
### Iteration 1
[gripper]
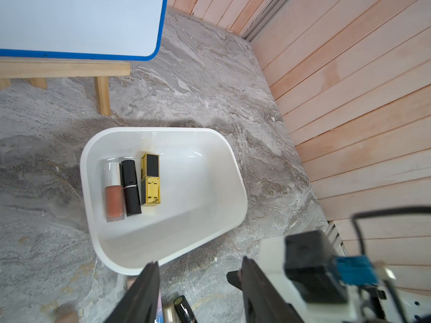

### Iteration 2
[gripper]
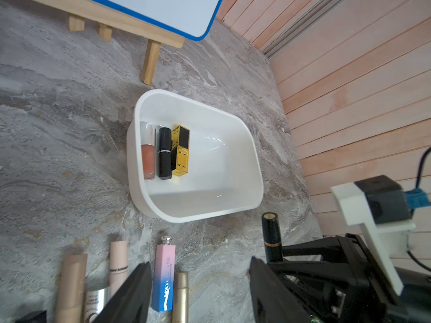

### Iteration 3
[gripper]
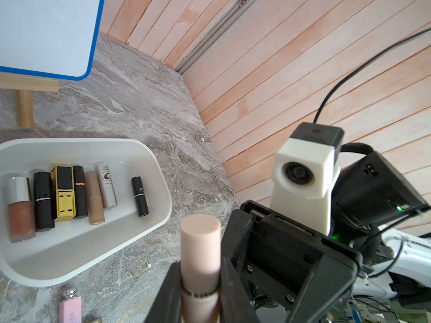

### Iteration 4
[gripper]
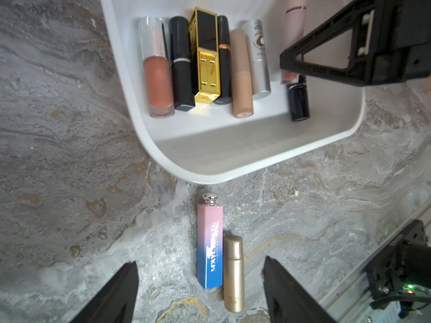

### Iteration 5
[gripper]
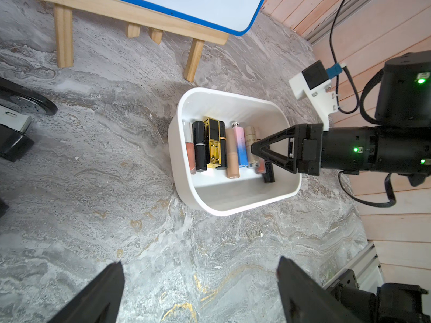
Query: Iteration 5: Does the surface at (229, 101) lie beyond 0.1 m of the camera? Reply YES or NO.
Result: YES
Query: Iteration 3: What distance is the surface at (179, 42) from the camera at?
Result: 0.689 m, roughly.
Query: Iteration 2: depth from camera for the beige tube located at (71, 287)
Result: 0.161 m.
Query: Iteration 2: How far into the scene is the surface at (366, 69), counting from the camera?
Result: About 0.604 m from the camera.
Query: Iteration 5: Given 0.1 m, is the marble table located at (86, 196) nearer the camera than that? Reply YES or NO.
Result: NO
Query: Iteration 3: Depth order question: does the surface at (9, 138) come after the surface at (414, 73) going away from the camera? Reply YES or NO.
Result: NO
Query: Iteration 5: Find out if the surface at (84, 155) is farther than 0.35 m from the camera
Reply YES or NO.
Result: NO
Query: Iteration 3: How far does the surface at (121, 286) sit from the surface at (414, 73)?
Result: Somewhere around 0.846 m.
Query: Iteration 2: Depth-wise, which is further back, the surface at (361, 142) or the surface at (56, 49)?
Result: The farther one is the surface at (361, 142).
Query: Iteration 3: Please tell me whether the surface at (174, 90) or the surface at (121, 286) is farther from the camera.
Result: The surface at (174, 90) is further.
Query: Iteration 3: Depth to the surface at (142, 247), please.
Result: Roughly 0.329 m from the viewpoint.
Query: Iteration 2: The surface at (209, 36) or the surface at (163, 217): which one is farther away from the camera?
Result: The farther one is the surface at (209, 36).
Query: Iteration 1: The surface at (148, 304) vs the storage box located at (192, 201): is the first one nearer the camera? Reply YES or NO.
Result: YES
